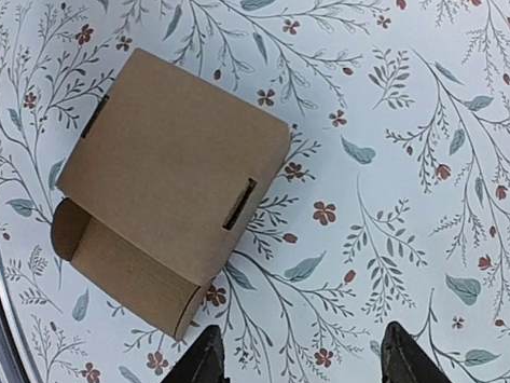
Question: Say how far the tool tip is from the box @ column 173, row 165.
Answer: Approximately 5.2 inches.

